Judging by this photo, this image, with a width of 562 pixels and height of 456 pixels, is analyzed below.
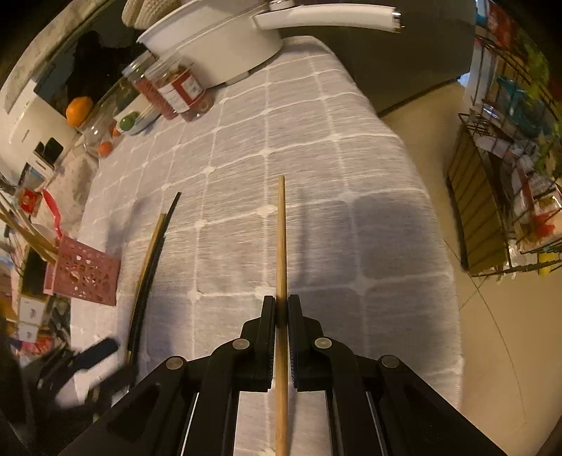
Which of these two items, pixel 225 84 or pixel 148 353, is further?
pixel 225 84

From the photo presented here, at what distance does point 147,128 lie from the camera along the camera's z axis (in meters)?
0.335

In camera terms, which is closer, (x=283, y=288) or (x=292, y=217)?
(x=283, y=288)

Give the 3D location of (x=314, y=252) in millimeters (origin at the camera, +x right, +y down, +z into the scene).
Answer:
(24, 4, 159)

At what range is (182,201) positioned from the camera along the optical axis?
0.739 ft

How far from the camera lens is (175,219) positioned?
0.220m

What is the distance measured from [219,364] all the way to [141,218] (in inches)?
10.17

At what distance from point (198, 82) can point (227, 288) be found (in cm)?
29.6

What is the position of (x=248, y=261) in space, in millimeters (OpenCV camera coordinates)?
(-28, 12, 175)

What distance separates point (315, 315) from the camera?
0.473 feet

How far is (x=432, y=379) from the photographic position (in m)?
0.100

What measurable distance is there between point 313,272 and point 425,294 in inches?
3.29

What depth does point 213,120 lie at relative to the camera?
0.259 meters

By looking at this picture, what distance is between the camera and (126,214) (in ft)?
0.862

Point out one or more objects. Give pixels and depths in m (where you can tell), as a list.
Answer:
- single wooden chopstick (281, 239): 0.138 m
- grey checked tablecloth (316, 147): 0.188 m
- white pot (218, 46)
- orange (79, 110)

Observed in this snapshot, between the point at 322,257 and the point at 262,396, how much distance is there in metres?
0.116

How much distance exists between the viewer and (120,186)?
0.977ft

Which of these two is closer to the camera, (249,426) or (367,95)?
(249,426)
